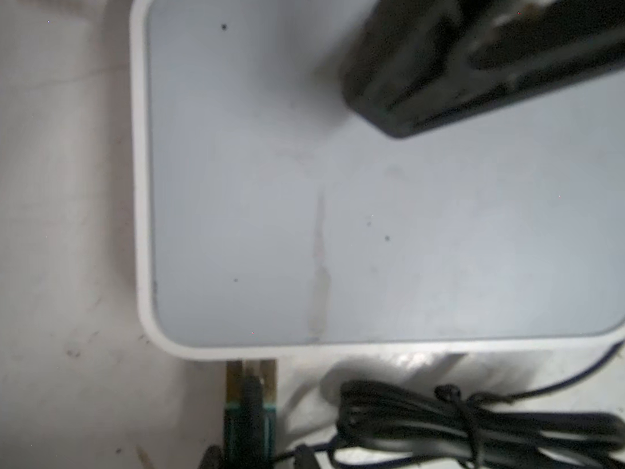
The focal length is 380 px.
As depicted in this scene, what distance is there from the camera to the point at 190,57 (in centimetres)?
6.9

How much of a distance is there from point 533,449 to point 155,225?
9.2cm

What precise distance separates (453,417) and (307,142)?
66 mm

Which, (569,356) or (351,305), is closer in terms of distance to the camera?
(351,305)

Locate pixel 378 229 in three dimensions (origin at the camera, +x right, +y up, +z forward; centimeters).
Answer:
(1.2, 0.1, 7.8)

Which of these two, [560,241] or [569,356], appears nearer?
[560,241]

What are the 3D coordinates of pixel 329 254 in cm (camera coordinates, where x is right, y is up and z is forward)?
(0.3, -0.4, 7.6)

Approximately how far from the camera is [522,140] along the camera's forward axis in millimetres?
84

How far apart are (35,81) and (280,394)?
0.093 m

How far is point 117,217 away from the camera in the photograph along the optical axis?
0.285ft

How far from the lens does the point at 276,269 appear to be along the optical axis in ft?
0.243

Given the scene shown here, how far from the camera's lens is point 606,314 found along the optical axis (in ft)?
0.294

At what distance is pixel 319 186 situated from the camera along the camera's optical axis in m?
0.075

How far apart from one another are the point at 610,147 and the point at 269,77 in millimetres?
70

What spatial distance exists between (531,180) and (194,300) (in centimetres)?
7.1

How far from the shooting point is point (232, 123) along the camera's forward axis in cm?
7.1

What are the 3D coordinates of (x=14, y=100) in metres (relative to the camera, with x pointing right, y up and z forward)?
(-0.070, 0.029, 0.081)

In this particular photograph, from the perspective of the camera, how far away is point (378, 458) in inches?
4.07

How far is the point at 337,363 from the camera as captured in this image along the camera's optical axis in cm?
10.1

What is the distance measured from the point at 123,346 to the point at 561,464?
10.1 cm

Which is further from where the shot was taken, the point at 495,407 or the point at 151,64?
the point at 495,407
